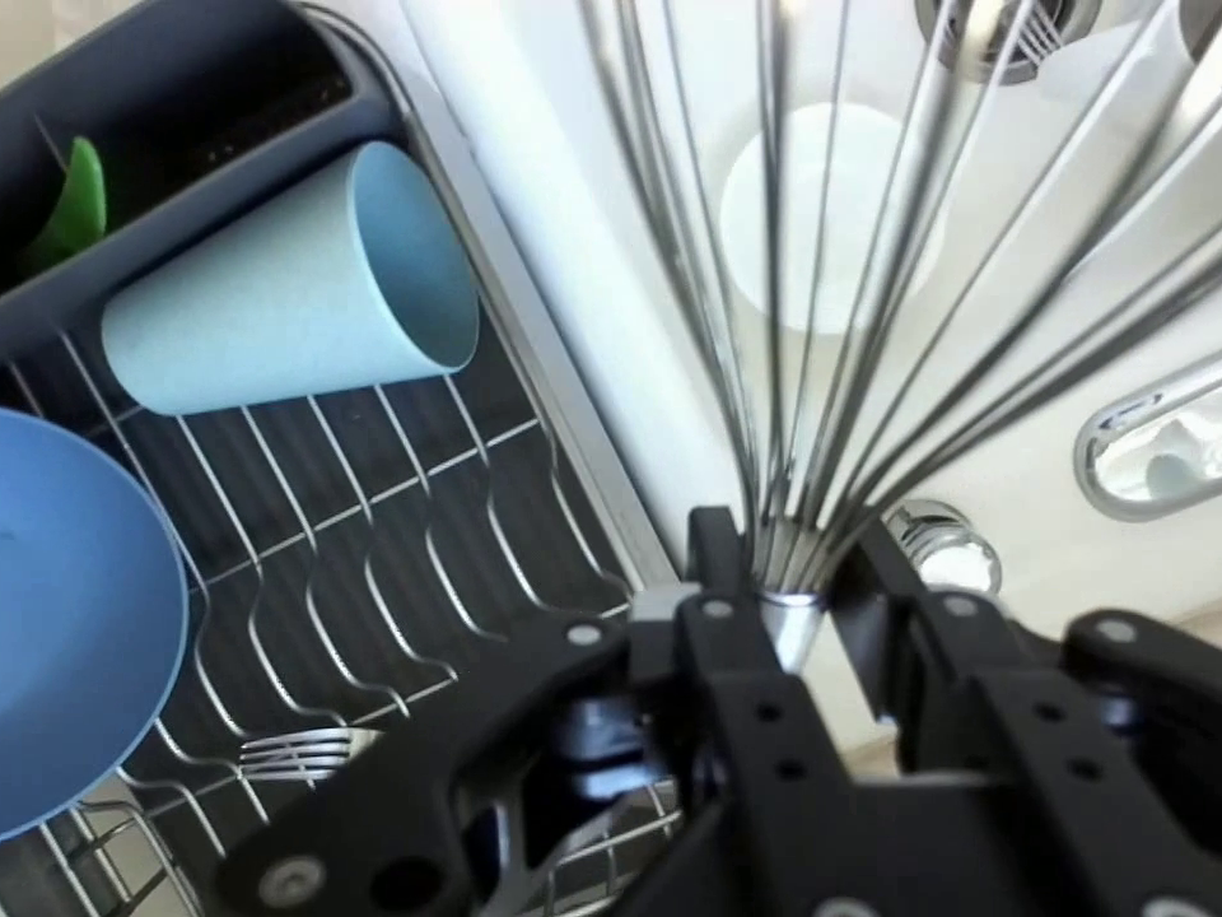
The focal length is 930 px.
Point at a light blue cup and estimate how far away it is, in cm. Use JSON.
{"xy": [315, 303], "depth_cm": 32.5}
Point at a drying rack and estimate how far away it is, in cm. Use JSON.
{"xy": [411, 513], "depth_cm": 42.7}
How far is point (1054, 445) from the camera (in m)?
0.426
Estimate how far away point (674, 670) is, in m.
0.121
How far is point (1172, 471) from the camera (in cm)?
41.4
